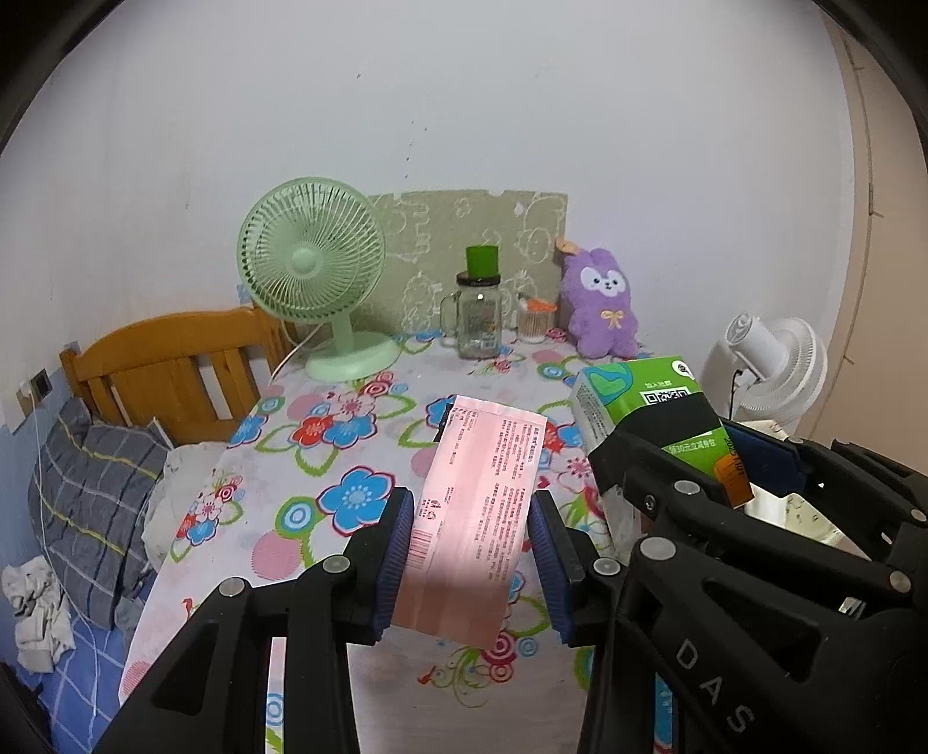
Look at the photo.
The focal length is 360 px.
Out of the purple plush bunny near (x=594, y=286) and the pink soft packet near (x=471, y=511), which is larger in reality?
purple plush bunny
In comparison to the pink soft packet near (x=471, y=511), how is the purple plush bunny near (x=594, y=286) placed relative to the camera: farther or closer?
farther
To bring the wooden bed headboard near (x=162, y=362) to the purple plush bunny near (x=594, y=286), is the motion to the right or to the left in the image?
right
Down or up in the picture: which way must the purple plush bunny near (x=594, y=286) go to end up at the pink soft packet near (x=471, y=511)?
down
